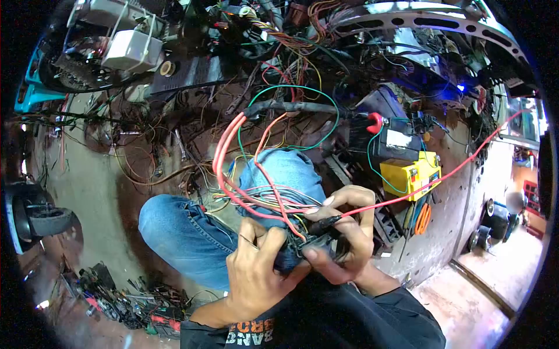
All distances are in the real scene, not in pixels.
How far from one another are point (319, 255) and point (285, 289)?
0.238ft

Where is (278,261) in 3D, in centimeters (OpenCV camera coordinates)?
(-0.1, 11.2, 21.3)

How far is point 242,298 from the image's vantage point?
0.622 ft

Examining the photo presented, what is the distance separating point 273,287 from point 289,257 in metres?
0.047

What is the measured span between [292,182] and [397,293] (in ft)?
1.150

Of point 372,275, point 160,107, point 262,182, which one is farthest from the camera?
point 160,107

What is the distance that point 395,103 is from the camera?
355 millimetres

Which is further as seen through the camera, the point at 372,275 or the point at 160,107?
the point at 160,107

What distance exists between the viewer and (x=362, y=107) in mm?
337

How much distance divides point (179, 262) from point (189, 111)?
0.504 meters

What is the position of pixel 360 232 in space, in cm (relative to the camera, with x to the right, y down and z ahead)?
(8.6, 6.1, 16.9)

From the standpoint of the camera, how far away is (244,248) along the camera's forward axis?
0.645 ft

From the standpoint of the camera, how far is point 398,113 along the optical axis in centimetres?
35.2

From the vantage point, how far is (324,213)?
0.542 ft

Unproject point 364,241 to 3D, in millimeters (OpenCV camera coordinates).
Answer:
(94, 73, 172)

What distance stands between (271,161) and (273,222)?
7.5 centimetres

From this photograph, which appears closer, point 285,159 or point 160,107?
point 285,159

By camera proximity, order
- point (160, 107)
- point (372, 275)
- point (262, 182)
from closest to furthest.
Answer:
point (262, 182) < point (372, 275) < point (160, 107)

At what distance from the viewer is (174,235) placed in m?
0.244

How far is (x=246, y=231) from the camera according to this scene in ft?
0.667

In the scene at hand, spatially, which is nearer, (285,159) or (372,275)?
(285,159)

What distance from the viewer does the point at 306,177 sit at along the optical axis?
8.89 inches

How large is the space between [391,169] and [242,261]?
12.95 inches
